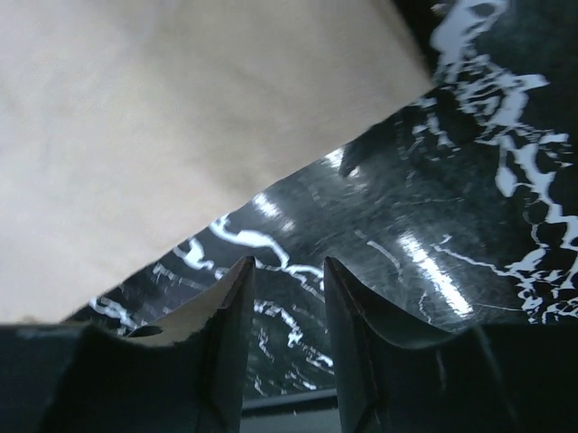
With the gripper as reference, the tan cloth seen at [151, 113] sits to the left.
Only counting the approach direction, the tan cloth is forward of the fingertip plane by 2.3 inches.
